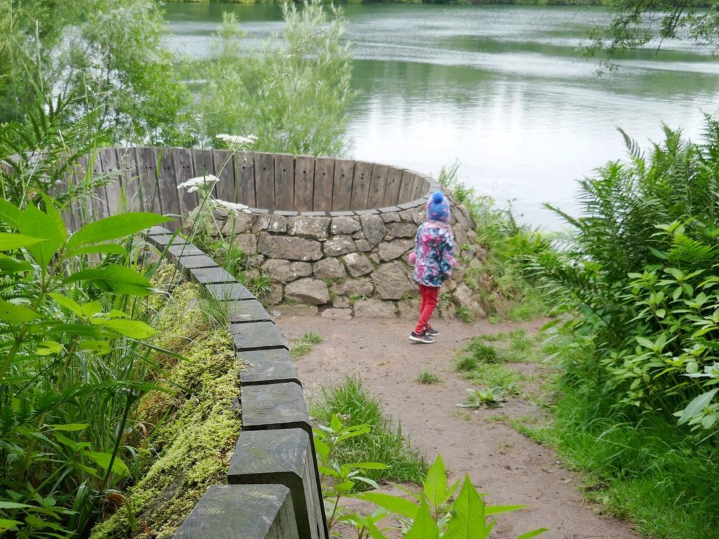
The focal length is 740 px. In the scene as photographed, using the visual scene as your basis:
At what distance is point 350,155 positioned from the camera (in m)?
11.3

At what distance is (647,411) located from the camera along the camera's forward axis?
3437 mm

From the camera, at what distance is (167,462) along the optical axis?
1.43m

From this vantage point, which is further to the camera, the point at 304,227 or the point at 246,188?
the point at 246,188

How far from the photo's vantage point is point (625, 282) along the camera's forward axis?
381 cm

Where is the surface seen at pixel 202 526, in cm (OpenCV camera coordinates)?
(-22, 36, 102)

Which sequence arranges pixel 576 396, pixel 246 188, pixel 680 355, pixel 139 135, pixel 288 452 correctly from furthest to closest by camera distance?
pixel 139 135 > pixel 246 188 > pixel 576 396 > pixel 680 355 > pixel 288 452

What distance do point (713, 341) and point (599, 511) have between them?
88cm

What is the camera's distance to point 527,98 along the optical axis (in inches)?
675

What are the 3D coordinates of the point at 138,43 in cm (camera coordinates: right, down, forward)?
(-299, -305, 989)

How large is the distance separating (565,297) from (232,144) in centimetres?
209

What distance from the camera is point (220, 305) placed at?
2.21 metres

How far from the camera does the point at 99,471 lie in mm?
1350

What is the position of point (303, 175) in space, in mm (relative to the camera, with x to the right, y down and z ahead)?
(-589, -985, 7692)

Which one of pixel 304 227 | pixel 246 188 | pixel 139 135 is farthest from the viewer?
pixel 139 135

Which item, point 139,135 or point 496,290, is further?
point 139,135

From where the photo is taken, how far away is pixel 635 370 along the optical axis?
331cm

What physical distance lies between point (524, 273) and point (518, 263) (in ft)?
7.78

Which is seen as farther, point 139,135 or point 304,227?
point 139,135

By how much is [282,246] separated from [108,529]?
204 inches

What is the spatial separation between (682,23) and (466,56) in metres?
15.9

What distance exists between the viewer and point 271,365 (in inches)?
69.8

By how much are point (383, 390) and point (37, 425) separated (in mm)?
3821
